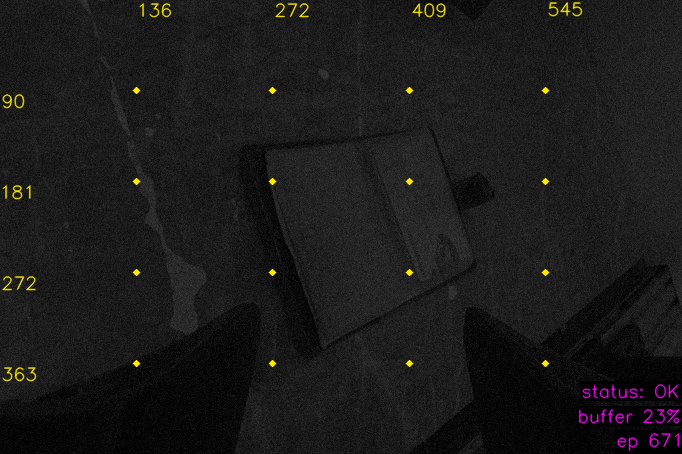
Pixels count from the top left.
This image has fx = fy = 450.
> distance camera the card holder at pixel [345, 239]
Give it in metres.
Maybe 0.235 m.
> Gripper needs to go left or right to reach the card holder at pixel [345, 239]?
Left, that's it.
